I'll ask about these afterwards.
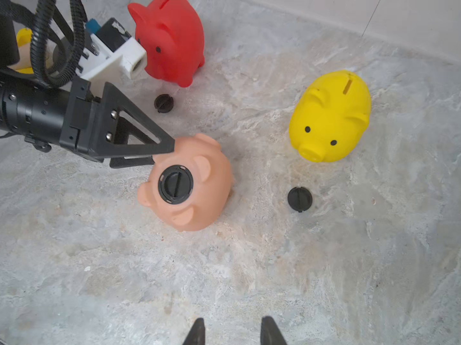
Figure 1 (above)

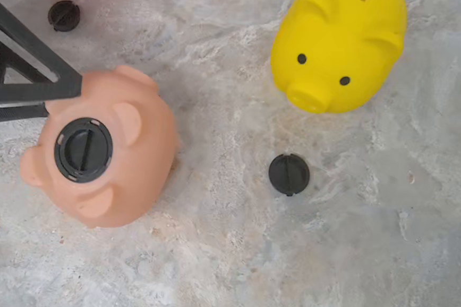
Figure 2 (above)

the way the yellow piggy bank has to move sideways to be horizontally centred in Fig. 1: left.
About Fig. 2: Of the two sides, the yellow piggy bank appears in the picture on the right.
